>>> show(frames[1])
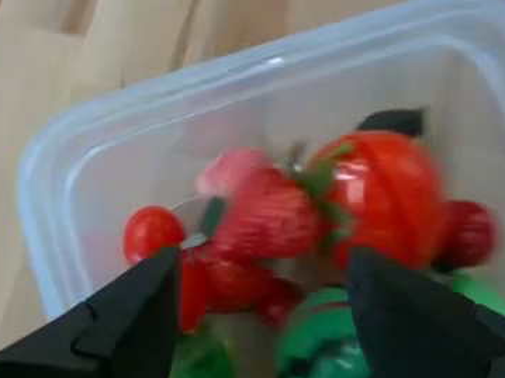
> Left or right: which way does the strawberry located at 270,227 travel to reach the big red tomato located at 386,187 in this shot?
Right.
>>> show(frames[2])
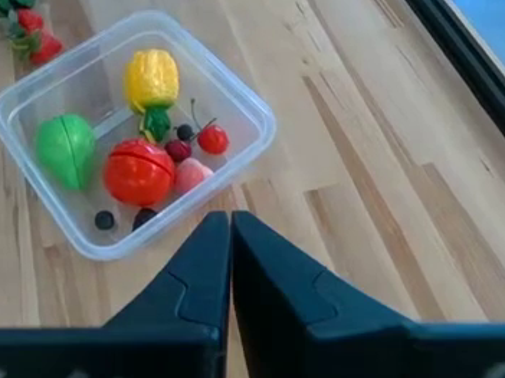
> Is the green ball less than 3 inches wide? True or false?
True.
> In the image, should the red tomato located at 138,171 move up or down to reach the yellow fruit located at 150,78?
Up.
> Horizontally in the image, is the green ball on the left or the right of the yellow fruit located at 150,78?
Left.
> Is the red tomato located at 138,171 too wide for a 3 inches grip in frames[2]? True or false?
False.
